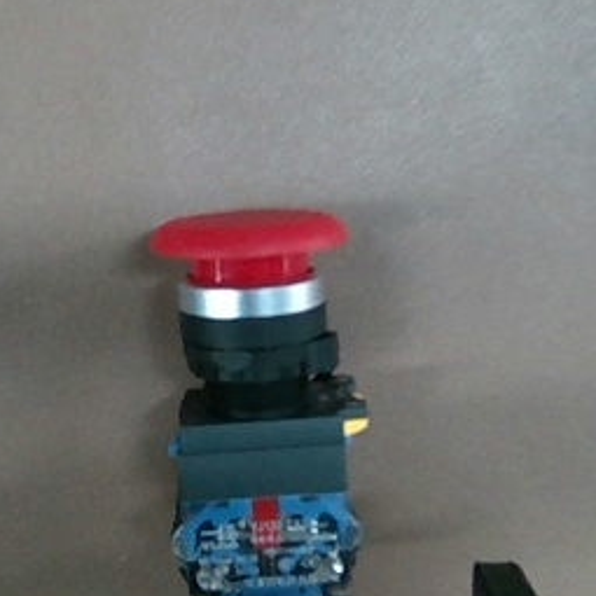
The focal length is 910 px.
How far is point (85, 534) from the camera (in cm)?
20.5
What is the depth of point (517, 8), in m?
0.194
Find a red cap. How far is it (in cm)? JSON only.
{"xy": [232, 248], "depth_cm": 16.8}
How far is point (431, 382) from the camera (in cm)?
20.2
